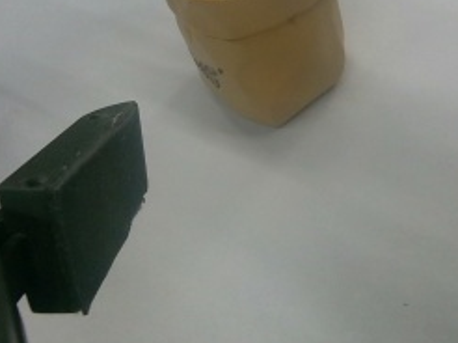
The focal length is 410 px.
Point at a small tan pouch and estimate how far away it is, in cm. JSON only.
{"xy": [261, 34], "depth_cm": 15.6}
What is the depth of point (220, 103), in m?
0.22
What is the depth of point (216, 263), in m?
0.16
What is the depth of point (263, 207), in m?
0.17
